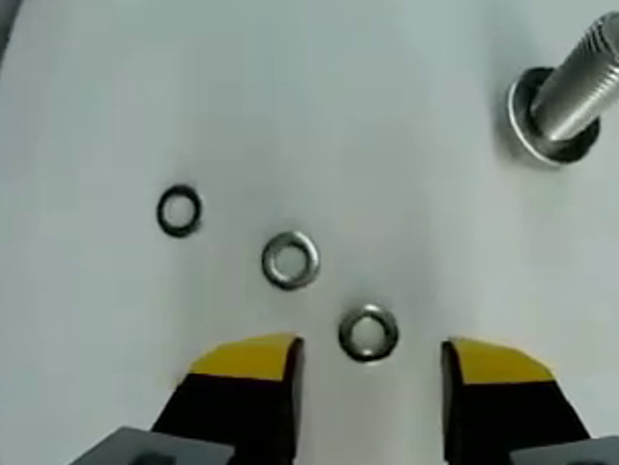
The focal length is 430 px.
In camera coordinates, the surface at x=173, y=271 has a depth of 15 cm.
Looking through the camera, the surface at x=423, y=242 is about 14 cm away.
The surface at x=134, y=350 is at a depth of 14 cm.
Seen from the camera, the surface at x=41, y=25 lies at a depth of 17 cm.
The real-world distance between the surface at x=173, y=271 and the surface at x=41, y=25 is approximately 15 cm.
